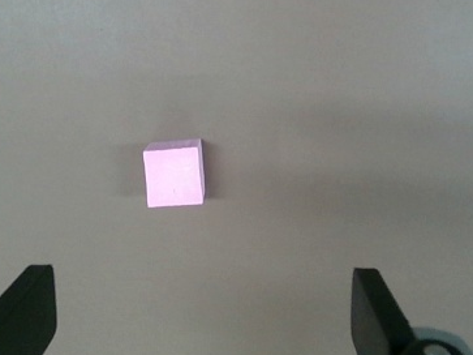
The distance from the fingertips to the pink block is 15.0 inches.
